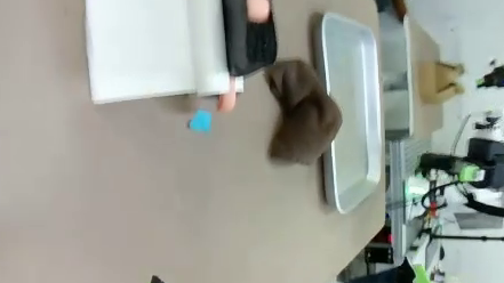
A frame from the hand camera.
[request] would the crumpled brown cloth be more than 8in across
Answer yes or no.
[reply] no
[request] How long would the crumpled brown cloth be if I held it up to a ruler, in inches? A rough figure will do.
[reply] 6in
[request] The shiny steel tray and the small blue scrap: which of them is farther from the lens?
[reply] the shiny steel tray
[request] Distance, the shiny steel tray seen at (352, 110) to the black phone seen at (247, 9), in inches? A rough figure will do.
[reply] 24in
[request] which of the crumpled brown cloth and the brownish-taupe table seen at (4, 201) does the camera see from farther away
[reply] the crumpled brown cloth
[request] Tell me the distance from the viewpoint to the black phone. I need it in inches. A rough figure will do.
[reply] 10in
